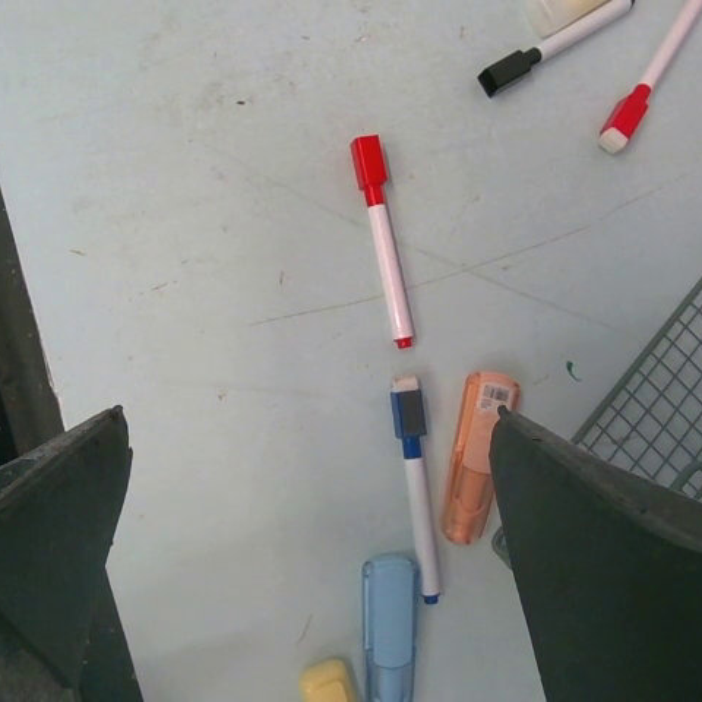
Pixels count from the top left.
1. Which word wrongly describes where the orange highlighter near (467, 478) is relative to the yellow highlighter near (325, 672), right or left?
left
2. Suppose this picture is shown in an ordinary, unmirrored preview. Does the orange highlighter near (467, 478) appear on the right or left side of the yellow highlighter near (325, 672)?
right
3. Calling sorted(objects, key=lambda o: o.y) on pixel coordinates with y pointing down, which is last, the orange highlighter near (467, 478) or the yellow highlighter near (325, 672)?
the yellow highlighter
